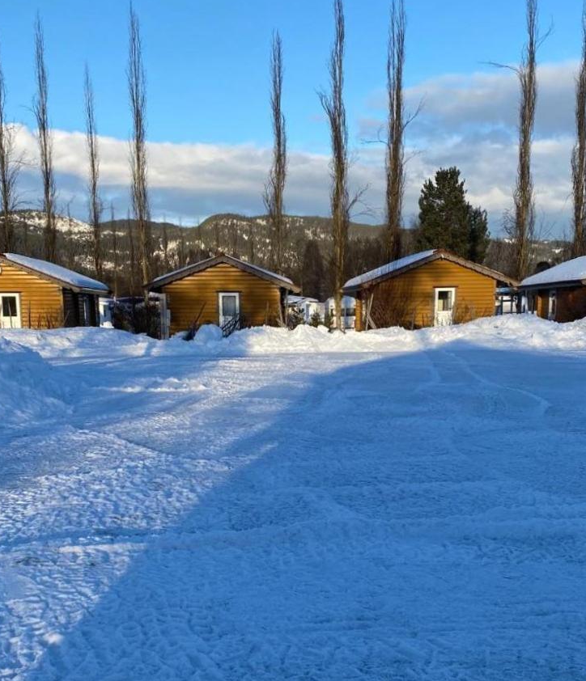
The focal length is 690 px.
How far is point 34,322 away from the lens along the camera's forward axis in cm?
3293

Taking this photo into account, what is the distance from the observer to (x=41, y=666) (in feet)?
9.49

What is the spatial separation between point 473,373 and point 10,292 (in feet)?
82.1

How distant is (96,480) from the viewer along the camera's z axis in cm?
597

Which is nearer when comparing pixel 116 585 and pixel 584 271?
pixel 116 585

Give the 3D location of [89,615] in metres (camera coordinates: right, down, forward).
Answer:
(-1.01, 1.37, 3.35)

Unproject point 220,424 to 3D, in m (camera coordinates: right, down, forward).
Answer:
(-0.92, 1.07, 8.72)

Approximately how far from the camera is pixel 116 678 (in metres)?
2.80

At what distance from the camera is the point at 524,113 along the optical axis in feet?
124

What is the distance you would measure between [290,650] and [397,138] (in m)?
34.7

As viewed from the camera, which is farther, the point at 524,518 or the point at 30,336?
the point at 30,336

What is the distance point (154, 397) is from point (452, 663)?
29.5 ft

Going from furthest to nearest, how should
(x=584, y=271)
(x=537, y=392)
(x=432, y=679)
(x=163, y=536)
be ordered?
(x=584, y=271) → (x=537, y=392) → (x=163, y=536) → (x=432, y=679)

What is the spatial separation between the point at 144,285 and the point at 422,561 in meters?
30.2

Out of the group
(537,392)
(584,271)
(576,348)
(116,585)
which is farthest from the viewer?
(584,271)

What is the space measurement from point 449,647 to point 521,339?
2335 centimetres

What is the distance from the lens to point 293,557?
4.14 meters

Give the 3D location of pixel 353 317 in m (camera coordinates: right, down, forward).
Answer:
(3.34, -1.22, 38.38)

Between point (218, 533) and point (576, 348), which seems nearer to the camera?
point (218, 533)

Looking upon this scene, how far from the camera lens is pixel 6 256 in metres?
32.6

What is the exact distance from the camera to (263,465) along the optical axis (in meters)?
6.55

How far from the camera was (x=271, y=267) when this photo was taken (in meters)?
40.5

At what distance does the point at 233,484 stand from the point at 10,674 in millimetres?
3108
